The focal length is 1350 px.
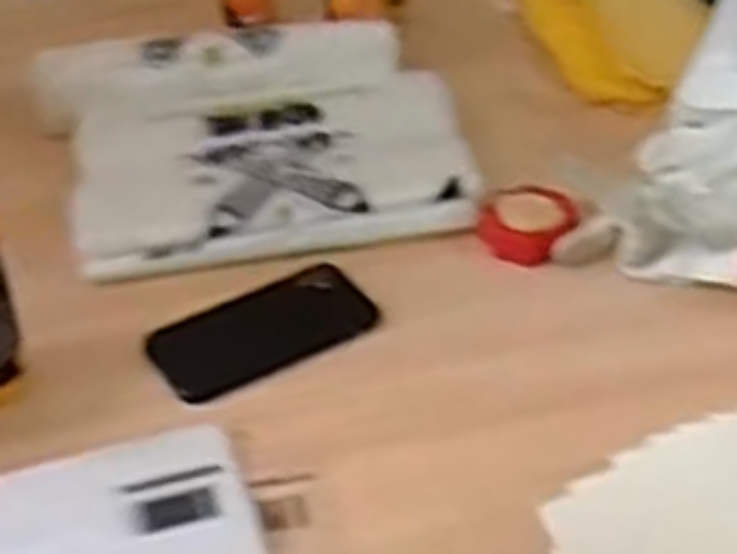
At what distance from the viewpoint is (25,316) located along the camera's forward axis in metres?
0.87

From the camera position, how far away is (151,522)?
76.6 cm

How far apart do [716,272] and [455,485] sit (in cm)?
23.4

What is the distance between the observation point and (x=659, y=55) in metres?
1.10

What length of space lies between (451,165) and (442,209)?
0.04 m

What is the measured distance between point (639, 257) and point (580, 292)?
0.148 ft

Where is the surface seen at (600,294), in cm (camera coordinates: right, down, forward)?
(15.3, 1.2, 91.3)

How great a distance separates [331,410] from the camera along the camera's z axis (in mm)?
841

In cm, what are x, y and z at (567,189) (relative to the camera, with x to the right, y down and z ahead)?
(14.0, -6.2, 97.3)

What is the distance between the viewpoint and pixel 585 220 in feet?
3.07

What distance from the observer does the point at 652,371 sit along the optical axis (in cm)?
85.3

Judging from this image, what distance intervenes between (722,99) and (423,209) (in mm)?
220

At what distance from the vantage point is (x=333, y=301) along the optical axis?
0.91 metres

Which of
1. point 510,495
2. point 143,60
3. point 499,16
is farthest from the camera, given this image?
point 499,16

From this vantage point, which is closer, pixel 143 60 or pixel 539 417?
pixel 539 417

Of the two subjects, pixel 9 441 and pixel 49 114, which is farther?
pixel 49 114

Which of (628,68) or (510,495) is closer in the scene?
(510,495)

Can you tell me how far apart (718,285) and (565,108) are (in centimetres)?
23.2

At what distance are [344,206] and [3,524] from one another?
32.8 cm

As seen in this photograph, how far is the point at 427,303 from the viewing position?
0.91 metres

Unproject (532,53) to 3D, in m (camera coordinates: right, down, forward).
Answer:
(0.137, -0.187, 1.149)

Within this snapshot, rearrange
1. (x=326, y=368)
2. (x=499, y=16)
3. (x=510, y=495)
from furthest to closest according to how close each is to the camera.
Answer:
(x=499, y=16), (x=326, y=368), (x=510, y=495)

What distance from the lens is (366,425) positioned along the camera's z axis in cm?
82.9
